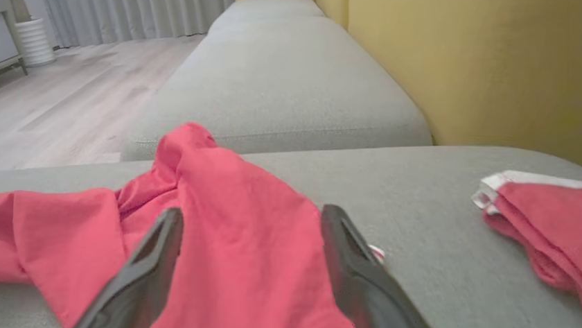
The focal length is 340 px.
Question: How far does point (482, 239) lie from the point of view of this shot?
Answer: 28.8 cm.

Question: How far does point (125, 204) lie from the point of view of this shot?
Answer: 31.5 cm.

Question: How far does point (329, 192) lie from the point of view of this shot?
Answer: 35.1 cm.

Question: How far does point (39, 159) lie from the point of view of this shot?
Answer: 123.3 cm.

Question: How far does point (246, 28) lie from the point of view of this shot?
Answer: 123.1 cm.

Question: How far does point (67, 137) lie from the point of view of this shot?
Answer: 140.2 cm.

